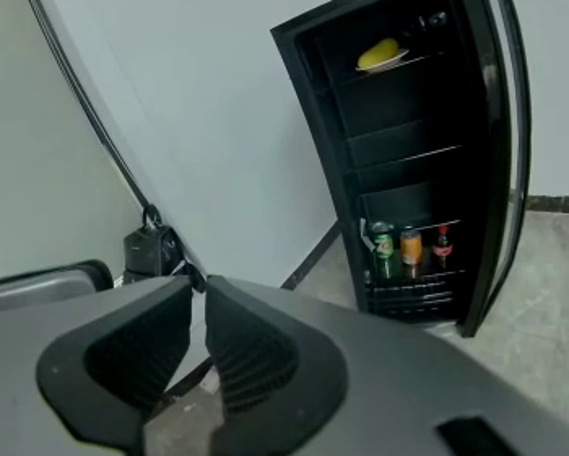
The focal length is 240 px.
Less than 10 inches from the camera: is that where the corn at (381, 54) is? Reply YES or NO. NO
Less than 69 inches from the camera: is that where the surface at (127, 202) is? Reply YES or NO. YES
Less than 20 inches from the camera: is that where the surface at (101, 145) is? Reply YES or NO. NO
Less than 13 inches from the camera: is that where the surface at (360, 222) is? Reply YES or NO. NO
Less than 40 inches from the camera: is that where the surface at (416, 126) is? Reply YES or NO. YES
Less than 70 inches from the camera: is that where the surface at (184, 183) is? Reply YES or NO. YES
